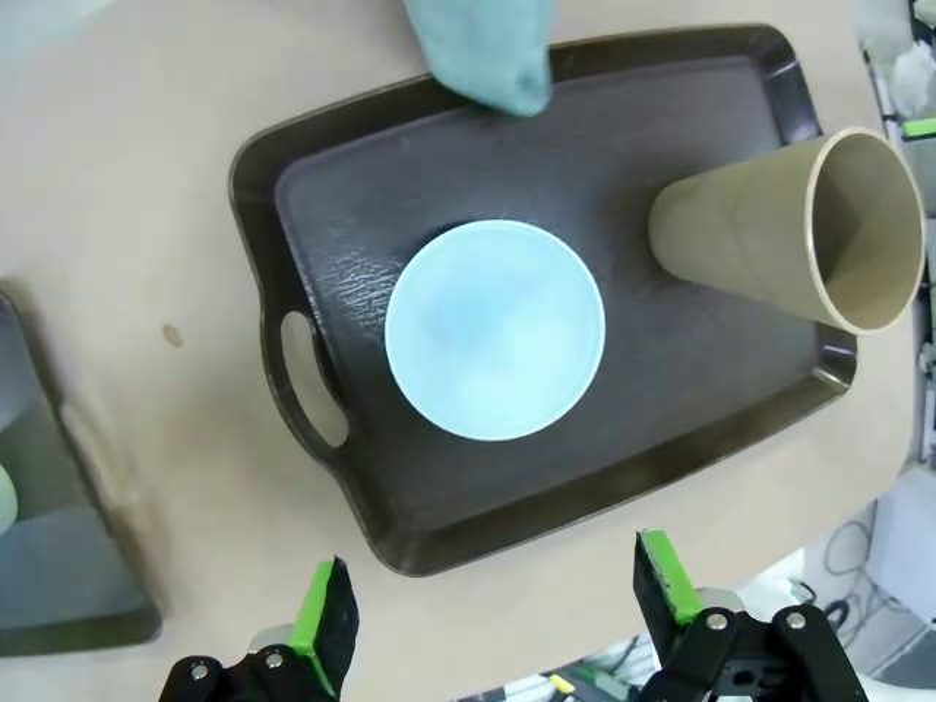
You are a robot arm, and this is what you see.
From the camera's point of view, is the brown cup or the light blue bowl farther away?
That's the light blue bowl.
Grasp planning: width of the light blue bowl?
Maybe 12.0 cm.
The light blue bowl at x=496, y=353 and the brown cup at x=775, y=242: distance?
Somewhere around 15.2 cm.
